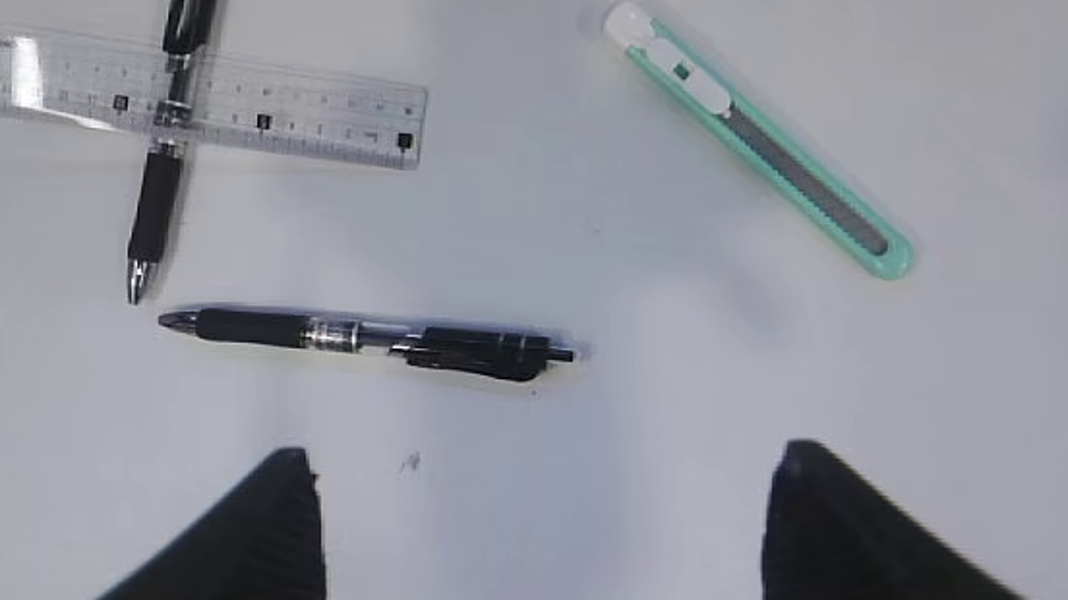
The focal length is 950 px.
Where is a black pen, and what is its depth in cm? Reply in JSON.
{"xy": [366, 341], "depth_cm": 32.6}
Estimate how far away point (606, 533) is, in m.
0.320
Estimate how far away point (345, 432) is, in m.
0.333
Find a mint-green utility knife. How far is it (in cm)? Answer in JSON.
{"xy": [759, 136], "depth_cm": 31.2}
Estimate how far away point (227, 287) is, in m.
0.341
